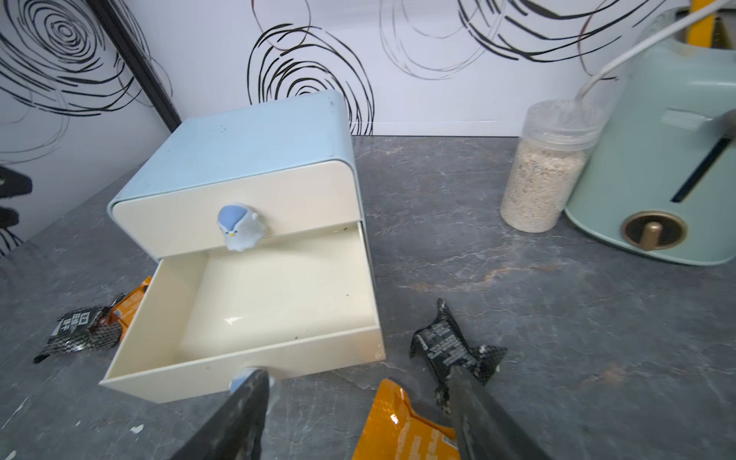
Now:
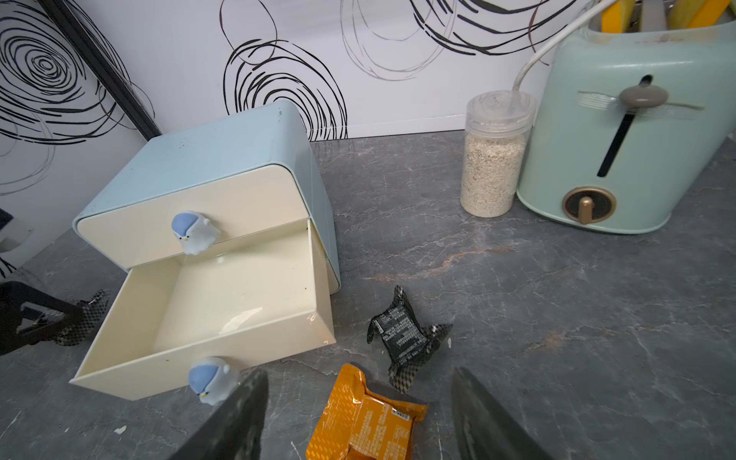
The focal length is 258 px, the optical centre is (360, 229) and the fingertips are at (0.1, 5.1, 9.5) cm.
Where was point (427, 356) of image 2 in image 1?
[477, 380]
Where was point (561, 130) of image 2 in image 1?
[636, 148]
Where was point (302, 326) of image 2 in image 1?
[358, 341]
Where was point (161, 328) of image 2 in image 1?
[189, 325]
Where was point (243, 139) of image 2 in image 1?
[294, 129]
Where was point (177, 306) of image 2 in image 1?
[206, 302]
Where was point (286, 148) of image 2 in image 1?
[342, 142]
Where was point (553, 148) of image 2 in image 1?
[622, 166]
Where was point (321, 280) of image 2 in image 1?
[372, 289]
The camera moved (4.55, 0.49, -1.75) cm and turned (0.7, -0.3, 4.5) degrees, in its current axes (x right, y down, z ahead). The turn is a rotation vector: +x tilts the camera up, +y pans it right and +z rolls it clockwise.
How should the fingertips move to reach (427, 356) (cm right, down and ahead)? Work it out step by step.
Same point in image 1: (477, 380)
Lens distortion: small
With the camera's turn undone = (477, 380) rotated by (-0.7, 0.3, -4.5) degrees = (491, 375)
Disparity in x = 491 − 427 = 64 px
Pixels from centre = 491 − 360 = 131 px
Depth = (focal length × move right − pixels from centre × move ahead) / disparity = (258 × 4.55 − 131 × (-1.75)) / 64 = (1173.9 − (-229.25)) / 64 = 1403.15 / 64 = 21.9 cm
Right of the camera ≈ 5.7 cm
Down from the camera ≈ 10.1 cm
Offset = (right, down, depth) − fingertips = (5.7, 10.1, 21.9) − (0.1, 5.1, 9.5) = (5.6, 5.0, 12.4) cm
Between the fingers? no
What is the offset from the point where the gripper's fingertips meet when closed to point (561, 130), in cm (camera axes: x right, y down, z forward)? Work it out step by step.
Same point in image 1: (636, 148)
Lens distortion: small
With the camera's turn undone = (636, 148) rotated by (-0.7, 0.3, -4.5) degrees = (631, 130)
Disparity in x = 631 − 561 = 70 px
Pixels from centre = 631 − 360 = 271 px
Depth = (focal length × move right − pixels from centre × move ahead) / disparity = (258 × 4.55 − 271 × (-1.75)) / 70 = (1173.9 − (-474.25)) / 70 = 1648.15 / 70 = 23.5 cm
Right of the camera ≈ 18.4 cm
Down from the camera ≈ -8.4 cm
Offset = (right, down, depth) − fingertips = (18.4, -8.4, 23.5) − (0.1, 5.1, 9.5) = (18.3, -13.5, 14.0) cm
Between the fingers? no
